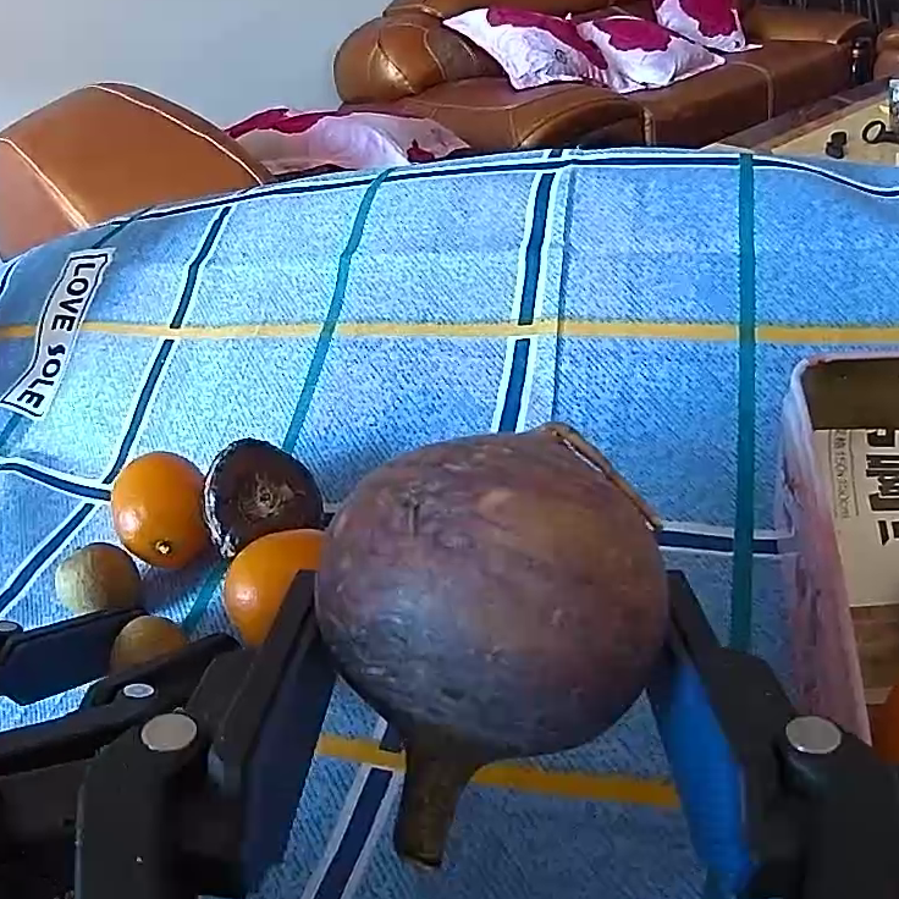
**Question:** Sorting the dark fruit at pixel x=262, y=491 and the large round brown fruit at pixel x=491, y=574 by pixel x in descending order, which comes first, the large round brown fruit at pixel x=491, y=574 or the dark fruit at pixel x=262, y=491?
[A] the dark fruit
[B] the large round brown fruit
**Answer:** B

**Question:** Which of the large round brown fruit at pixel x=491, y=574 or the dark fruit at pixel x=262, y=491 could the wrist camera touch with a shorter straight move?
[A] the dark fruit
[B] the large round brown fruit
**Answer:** B

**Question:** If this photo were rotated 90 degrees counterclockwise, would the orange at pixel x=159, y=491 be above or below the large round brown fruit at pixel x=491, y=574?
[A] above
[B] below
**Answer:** B

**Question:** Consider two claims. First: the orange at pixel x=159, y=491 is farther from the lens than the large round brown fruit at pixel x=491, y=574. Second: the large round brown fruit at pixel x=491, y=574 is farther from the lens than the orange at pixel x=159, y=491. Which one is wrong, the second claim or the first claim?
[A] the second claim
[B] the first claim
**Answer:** A

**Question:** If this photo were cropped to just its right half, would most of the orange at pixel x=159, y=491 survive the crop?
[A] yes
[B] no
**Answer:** B

